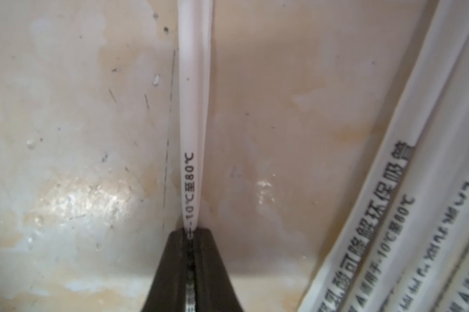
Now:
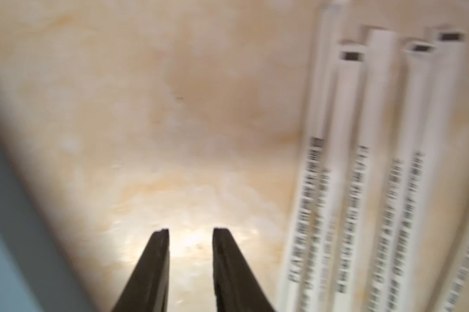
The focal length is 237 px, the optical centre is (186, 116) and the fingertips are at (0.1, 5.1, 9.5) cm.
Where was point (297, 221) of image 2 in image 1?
[337, 271]
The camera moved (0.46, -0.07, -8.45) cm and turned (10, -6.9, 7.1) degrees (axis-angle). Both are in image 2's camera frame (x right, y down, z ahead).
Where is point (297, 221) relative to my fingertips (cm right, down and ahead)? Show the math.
Match in image 1: (337, 271)
Lens distortion: small
Without the rotation = (337, 271) rotated by (-10, 6.9, -7.1) degrees = (435, 332)
Shift in x = 435 - 297 = 138 px
Pixels from centre = 435 - 186 = 249 px
Depth = (focal length * move right - pixels from centre * move ahead) / shift = (237 * 0.46 - 249 * (-8.45)) / 138 = (109.02 - (-2104.05)) / 138 = 2213.07 / 138 = 16.0 cm
Right of the camera: about 7.5 cm
Down from the camera: about 6.7 cm
From the fingertips = (right, down, depth) - fingertips = (7.5, 6.7, 16.0) - (0.1, 5.1, 9.5) = (7.4, 1.6, 6.5) cm
Would the fingertips close on that exact spot? no
